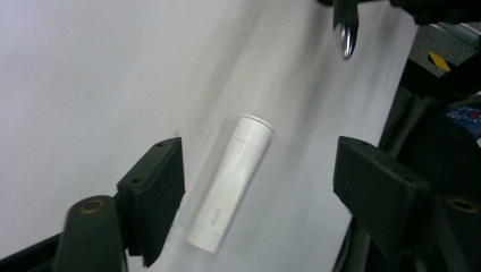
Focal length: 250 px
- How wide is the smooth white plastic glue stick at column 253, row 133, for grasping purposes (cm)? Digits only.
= 2.1
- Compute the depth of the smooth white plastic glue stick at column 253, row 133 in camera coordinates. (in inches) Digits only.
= 6.3
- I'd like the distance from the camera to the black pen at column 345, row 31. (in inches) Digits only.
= 4.3
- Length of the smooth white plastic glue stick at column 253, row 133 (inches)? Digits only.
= 3.4
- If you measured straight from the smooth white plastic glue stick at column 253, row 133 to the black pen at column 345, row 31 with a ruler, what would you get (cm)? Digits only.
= 7.7
